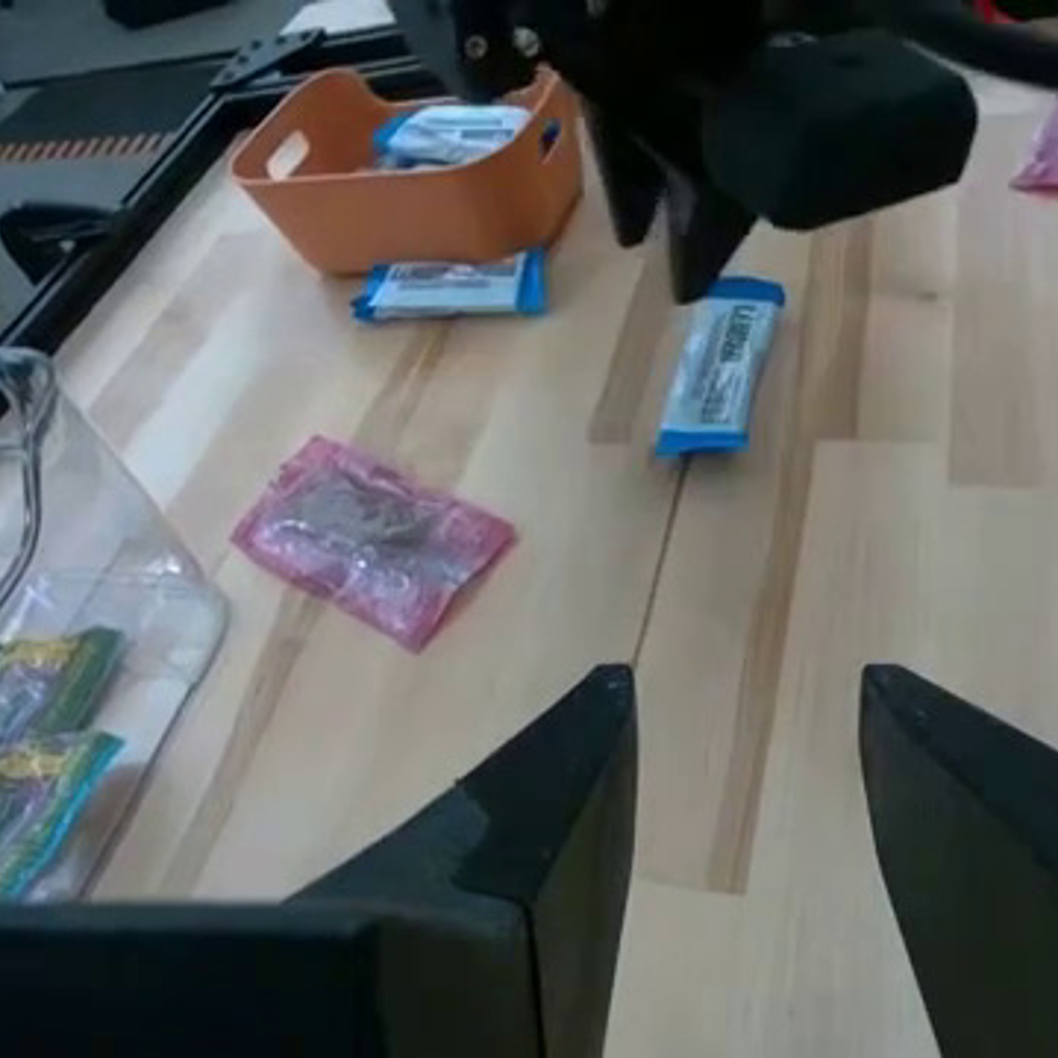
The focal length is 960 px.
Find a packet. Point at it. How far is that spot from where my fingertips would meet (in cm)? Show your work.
Where the fingertips would meet: at (751, 704), depth ≈ 11.0 cm
Packet: at (724, 371), depth ≈ 34.2 cm
Ahead = object depth − fingertip depth = 34.2 − 11.0 = 23.2 cm
Right of the fingertips ≈ 1.2 cm
Down from the fingertips ≈ -7.8 cm
Distance = √(ahead² + right² + down²) = √(23.2² + 1.2² + (-7.8)²) = 24.5 cm
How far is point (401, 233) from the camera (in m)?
0.428
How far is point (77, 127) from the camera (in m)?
3.088
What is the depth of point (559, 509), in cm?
33.8
